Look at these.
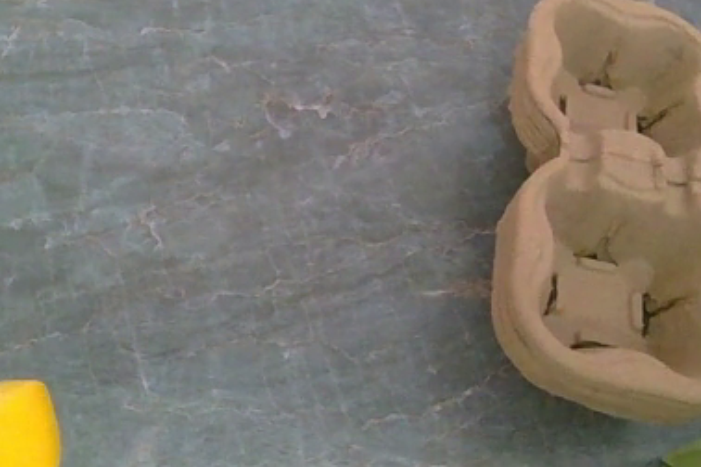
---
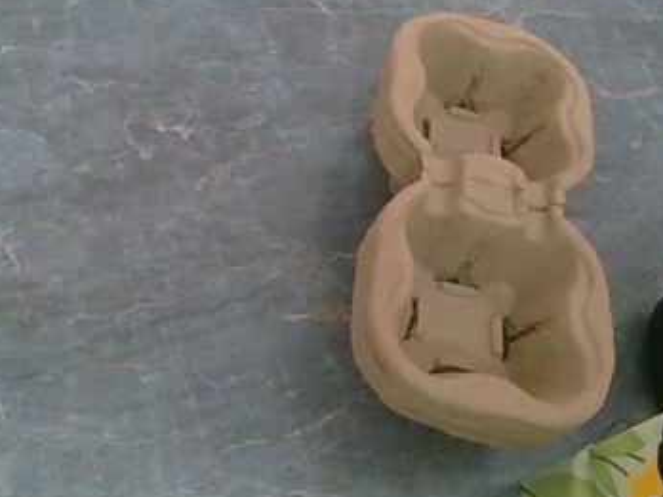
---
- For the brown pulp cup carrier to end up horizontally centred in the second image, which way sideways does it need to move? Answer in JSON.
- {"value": "left"}
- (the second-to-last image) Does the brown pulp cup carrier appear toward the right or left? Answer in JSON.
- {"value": "right"}
